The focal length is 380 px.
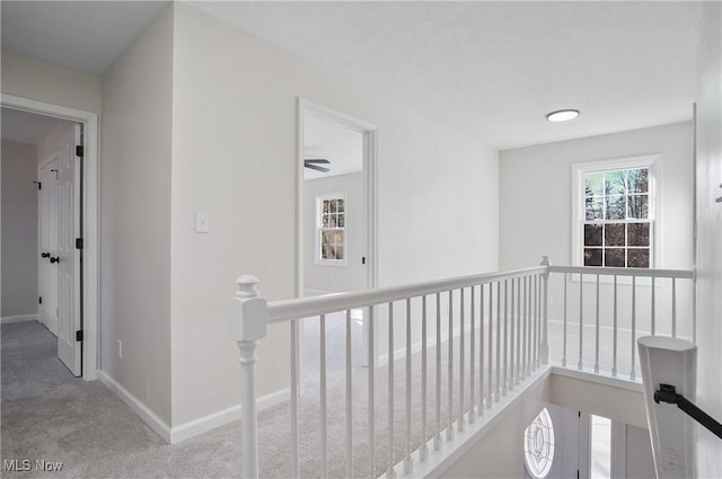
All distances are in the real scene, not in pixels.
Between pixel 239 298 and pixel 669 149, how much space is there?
4.97 m

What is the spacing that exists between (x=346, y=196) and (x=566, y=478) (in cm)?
557

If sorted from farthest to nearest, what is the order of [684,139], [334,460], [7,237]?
[7,237], [684,139], [334,460]

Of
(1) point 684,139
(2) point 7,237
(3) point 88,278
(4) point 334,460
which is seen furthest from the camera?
(2) point 7,237

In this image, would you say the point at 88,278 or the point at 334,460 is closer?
the point at 334,460

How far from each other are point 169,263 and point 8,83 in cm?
186

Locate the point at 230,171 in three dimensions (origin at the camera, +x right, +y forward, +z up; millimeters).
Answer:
(-778, 2258, 404)

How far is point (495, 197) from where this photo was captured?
5316 millimetres

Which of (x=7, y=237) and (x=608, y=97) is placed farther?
(x=7, y=237)

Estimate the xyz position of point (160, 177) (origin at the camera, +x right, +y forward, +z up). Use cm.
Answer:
(-113, 214, 35)

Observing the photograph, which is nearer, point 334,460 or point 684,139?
point 334,460

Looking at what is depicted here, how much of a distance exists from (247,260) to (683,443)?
209 cm

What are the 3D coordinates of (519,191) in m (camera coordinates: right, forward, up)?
(2.18, 5.19, 0.67)

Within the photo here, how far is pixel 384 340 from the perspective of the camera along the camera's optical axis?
3342 millimetres

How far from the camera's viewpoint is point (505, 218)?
17.5 ft

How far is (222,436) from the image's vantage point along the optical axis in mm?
2076

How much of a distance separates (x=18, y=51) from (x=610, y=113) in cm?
497

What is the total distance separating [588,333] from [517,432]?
2.46 metres

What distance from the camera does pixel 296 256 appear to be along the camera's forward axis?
8.46 ft

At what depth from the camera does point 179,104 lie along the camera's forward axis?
6.75ft

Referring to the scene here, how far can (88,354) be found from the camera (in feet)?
9.52

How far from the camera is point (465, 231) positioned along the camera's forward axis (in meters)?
4.63

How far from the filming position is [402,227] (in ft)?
11.8
